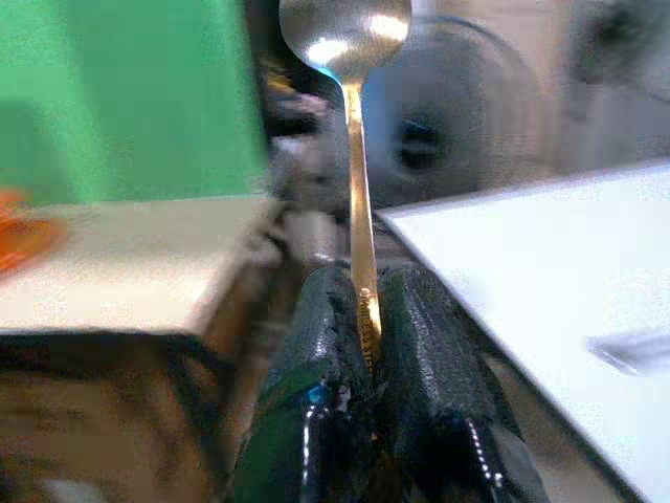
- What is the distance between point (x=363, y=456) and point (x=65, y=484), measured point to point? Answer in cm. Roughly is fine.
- 103 centimeters
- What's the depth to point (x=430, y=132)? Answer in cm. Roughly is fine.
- 83 centimeters
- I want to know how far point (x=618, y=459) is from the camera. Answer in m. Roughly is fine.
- 0.22 meters
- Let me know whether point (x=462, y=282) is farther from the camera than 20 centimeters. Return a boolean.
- true
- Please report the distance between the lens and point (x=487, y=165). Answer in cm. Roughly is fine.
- 86 centimeters
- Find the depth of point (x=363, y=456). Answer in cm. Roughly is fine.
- 6 centimeters
